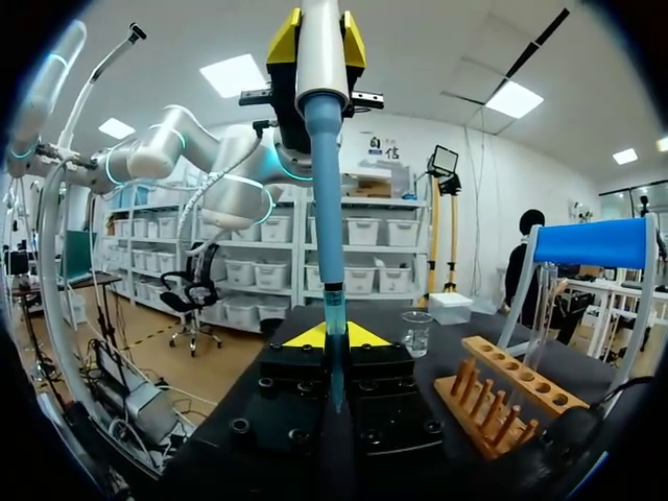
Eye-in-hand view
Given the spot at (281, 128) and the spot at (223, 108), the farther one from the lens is the spot at (223, 108).
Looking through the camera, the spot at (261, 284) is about 1.9 m away.
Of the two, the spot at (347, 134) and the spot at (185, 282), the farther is the spot at (347, 134).
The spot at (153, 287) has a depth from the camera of 2.0 m.
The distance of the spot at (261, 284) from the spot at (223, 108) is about 2.3 m.
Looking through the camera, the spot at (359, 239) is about 1.9 m away.
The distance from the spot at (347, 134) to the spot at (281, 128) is 2.5 m.
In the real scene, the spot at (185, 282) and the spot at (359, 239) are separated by 1.9 m, point to point.
